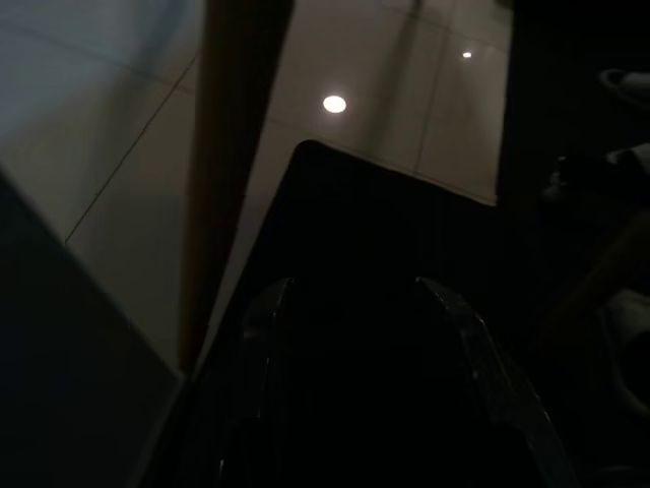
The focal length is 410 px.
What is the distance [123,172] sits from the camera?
78.9 centimetres

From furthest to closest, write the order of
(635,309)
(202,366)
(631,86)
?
(631,86) → (635,309) → (202,366)

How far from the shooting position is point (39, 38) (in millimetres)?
894

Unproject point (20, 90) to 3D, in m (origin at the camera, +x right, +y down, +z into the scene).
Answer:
(-0.629, -0.318, 0.830)

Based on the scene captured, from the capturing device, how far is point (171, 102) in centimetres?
87.4

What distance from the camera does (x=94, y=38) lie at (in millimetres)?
918

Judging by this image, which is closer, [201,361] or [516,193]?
[201,361]

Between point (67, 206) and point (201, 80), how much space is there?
618 millimetres

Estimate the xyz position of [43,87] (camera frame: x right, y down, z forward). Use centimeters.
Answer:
(-59.0, -32.9, 84.1)

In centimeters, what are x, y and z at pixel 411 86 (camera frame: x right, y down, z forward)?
(21.8, -39.8, 102.1)

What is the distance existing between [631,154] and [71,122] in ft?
4.04

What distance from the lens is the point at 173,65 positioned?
3.013 ft

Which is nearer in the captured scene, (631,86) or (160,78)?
(160,78)

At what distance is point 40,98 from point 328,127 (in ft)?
1.98

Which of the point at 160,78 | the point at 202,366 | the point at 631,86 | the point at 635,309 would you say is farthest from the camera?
the point at 631,86

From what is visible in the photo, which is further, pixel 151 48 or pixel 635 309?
pixel 151 48

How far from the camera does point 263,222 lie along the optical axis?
0.78m

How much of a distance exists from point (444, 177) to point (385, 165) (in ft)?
0.44

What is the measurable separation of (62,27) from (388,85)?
768mm

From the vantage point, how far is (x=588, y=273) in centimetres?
53.4

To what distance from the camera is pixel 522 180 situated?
931 millimetres

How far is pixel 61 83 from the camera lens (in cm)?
85.1

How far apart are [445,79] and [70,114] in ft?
2.89
